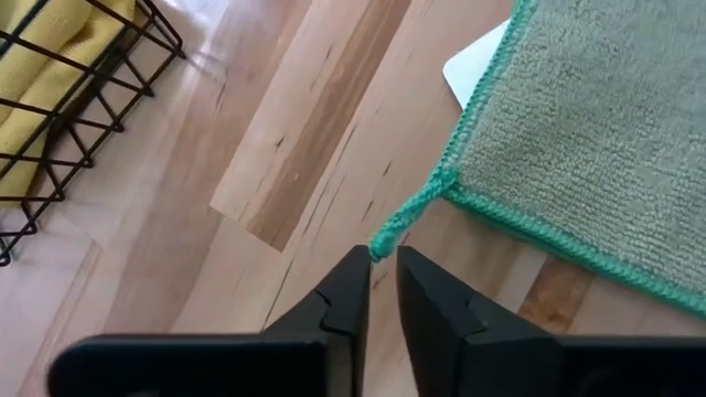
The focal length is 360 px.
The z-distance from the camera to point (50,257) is 201 millimetres.
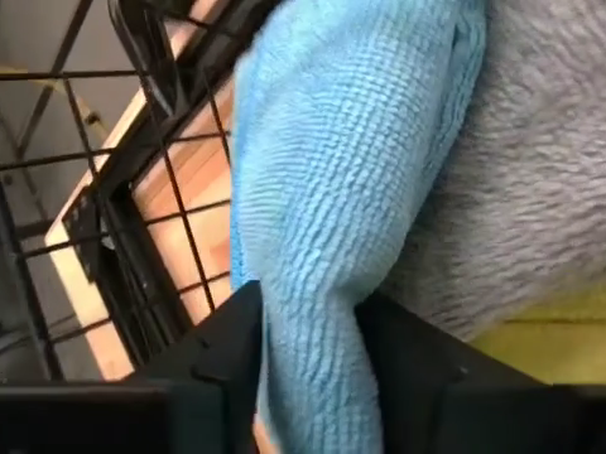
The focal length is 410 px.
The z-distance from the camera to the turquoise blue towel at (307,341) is 77 millimetres.
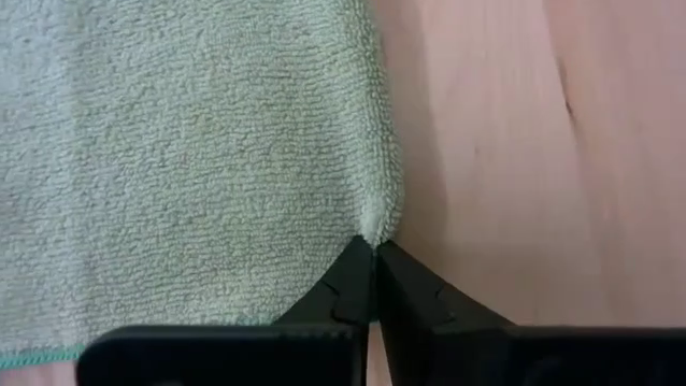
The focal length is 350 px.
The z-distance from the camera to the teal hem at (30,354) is 113 millimetres.
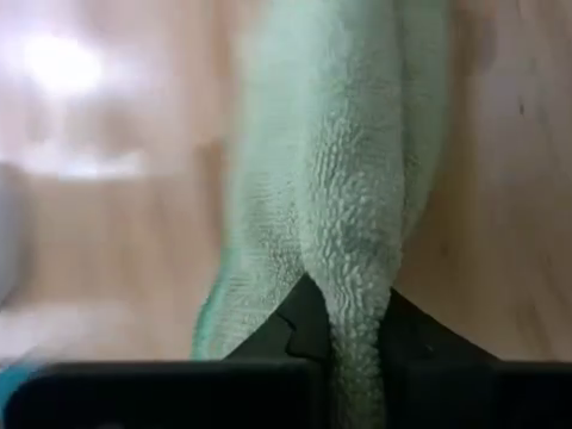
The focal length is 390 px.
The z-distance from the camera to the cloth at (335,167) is 104 millimetres.
